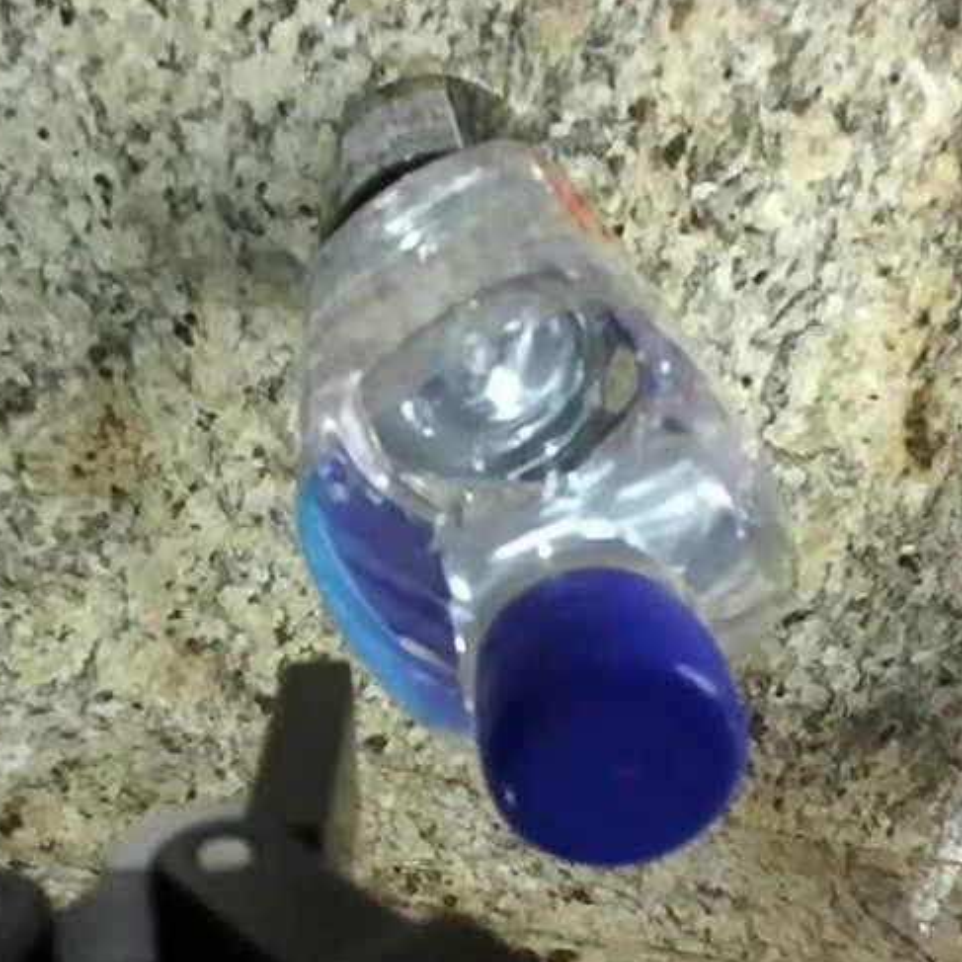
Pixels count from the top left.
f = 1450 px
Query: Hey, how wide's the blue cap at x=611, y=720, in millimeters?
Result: about 29 millimeters
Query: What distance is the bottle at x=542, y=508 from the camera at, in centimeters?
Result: about 19.0 centimeters
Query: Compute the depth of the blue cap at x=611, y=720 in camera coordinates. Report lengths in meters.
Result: about 0.158 meters
